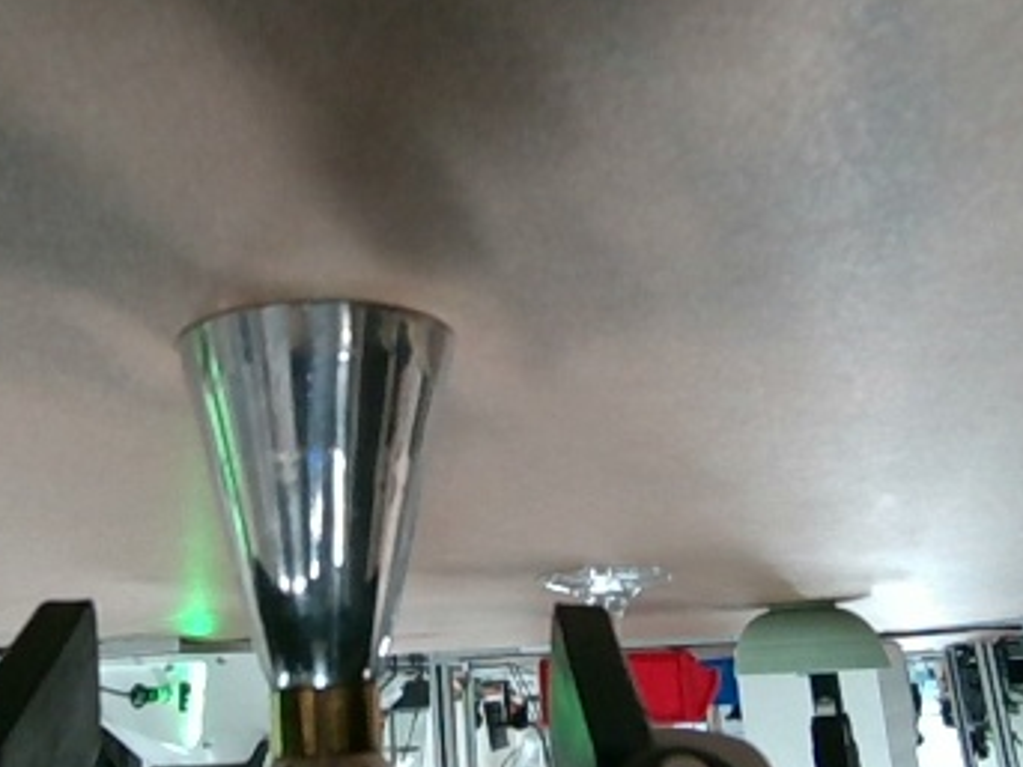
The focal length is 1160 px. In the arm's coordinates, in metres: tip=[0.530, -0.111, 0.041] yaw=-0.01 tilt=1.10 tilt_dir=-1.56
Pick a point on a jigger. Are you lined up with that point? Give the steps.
Jigger: at (308, 386)
Spot straight below the gripper: (308, 364)
Gap right in the picture ~ 0.002 m
Gap up in the picture ~ 0.023 m
Picture right, in the arm's axes = (cos(yaw), sin(yaw)) = (cos(-0.01), sin(-0.01)) = (1.000, -0.010)
Picture up, in the arm's axes = (-sin(yaw), cos(yaw)) = (0.010, 1.000)
Move = gap right * picture right + gap up * picture up = 0.002 * (1.000, -0.010) + 0.023 * (0.010, 1.000) = (0.002, 0.023) m
Goal = tip + move = (0.530, -0.111) + (0.002, 0.023) = (0.532, -0.088) m
Length of the move = sqrt(0.002**2 + 0.023**2) = 0.023 m
Lined up (within 0.02 m)? 0.023 >= 0.02, so no
